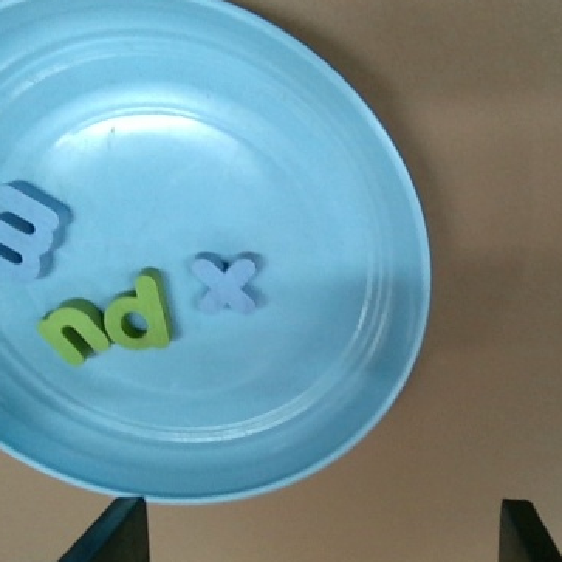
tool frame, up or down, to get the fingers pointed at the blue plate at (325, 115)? You'd move up.
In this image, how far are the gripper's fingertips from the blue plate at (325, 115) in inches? 5.2 inches, roughly.
